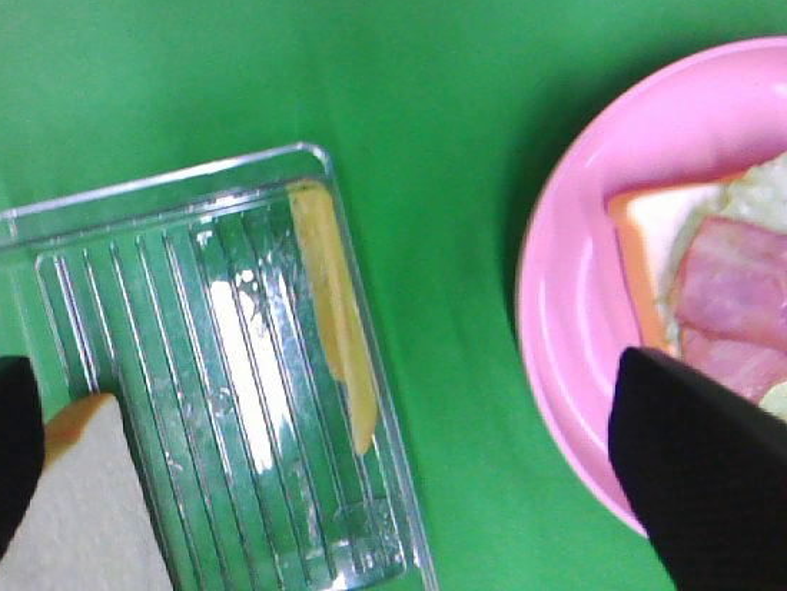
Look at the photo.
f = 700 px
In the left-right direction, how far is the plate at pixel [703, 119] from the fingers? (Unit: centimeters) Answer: Approximately 15.4cm right.
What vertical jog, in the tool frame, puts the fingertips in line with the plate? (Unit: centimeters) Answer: 0.7cm up.
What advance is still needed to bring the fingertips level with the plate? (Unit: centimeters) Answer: Roughly 17.7cm.
